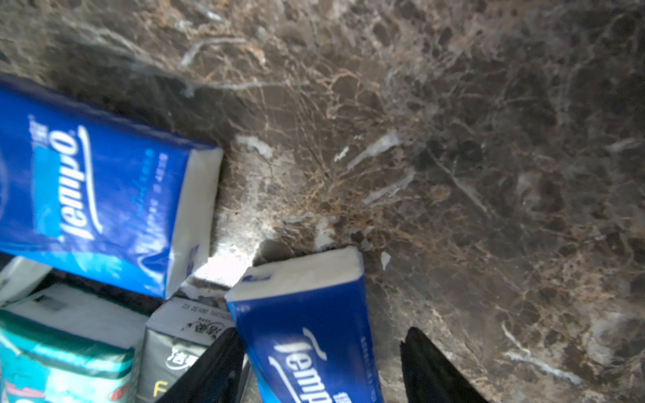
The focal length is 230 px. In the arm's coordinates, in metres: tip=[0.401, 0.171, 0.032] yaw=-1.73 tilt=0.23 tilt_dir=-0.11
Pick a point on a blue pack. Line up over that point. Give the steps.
Blue pack: at (307, 314)
Going straight down, the gripper lands at: (320, 335)
Gap right in the image ~ -0.005 m
Gap up in the image ~ 0.017 m
Image right, in the arm's axes = (cos(yaw), sin(yaw)) = (cos(-1.73), sin(-1.73)) = (-0.159, -0.987)
Image up, in the arm's axes = (-sin(yaw), cos(yaw)) = (0.987, -0.159)
Move = gap right * image right + gap up * image up = -0.005 * (-0.159, -0.987) + 0.017 * (0.987, -0.159) = (0.018, 0.002) m
Goal = tip + move = (0.401, 0.171) + (0.018, 0.002) = (0.419, 0.173) m
Length of the move = sqrt(0.018**2 + 0.002**2) = 0.018 m
Lined up to begin with (within 0.02 m)? 0.018 < 0.02, so yes
